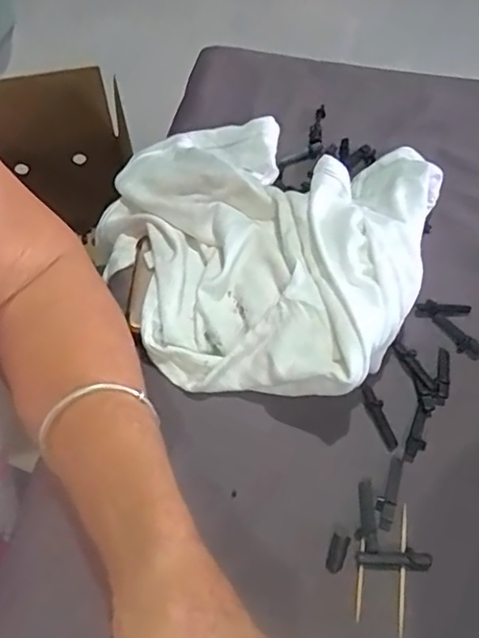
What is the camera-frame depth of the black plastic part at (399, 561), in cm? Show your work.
Edge pixels: (355, 557), (432, 561)
Actual size parallel to the image plane ≈ 3.7 cm
Size in the image = √((432 - 355)² + (561 - 557)²) = 77 px
Focal length ≈ 590 px
Depth = focal length · actual size / size in the image = 590 · 3.7 / 77 = 28.4 cm
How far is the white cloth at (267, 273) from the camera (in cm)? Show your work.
Edge pixels: (94, 245), (421, 245)
Actual size parallel to the image plane ≈ 20.7 cm
Size in the image = 421 - 94 = 327 px
Depth = focal length · actual size / size in the image = 590 · 20.7 / 327 = 37.3 cm
